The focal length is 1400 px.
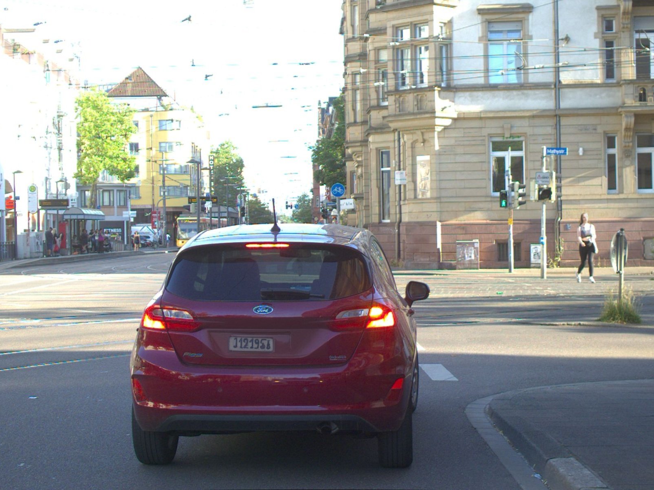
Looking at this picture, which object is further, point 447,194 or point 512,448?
point 447,194

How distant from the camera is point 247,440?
7653mm

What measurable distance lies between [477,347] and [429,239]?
3330 centimetres

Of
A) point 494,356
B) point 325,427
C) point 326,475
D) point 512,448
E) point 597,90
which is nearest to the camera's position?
point 325,427

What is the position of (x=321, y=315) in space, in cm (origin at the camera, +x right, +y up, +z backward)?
(-3, -39, -771)

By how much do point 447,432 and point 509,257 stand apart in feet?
130

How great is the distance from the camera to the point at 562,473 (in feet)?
26.3

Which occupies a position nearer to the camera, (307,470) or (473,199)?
(307,470)

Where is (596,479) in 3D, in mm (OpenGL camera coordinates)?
(1473, -1272, -7677)

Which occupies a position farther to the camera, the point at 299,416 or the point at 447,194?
the point at 447,194

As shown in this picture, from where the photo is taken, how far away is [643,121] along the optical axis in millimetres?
47742

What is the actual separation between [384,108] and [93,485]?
49.1 metres

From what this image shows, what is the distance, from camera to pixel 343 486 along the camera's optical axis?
8036mm

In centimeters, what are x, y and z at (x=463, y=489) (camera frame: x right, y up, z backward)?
(77, -138, -796)

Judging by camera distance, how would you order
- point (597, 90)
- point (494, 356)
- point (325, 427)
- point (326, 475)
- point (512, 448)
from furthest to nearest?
point (597, 90)
point (494, 356)
point (512, 448)
point (326, 475)
point (325, 427)

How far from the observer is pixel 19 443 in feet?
31.3

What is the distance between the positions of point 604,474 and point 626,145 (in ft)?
157

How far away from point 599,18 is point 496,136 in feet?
17.6

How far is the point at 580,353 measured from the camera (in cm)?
1640

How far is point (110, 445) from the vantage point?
9524 millimetres

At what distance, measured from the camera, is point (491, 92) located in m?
49.3

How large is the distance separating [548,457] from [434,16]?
41720 millimetres

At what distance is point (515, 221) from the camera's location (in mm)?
49252
